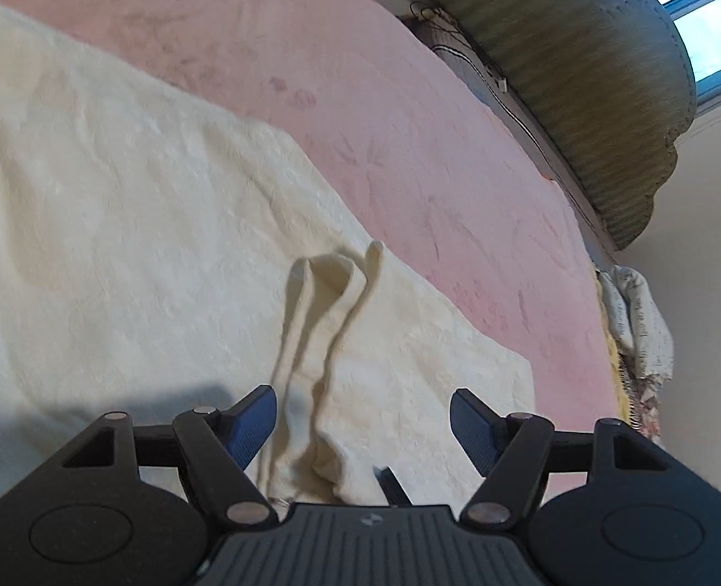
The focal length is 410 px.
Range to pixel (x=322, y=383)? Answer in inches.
8.2
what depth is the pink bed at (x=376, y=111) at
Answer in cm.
39.1
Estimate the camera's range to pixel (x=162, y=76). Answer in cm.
20.4
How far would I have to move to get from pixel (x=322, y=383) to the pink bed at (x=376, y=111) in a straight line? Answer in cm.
29.8
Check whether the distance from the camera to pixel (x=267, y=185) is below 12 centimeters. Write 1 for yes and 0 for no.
0
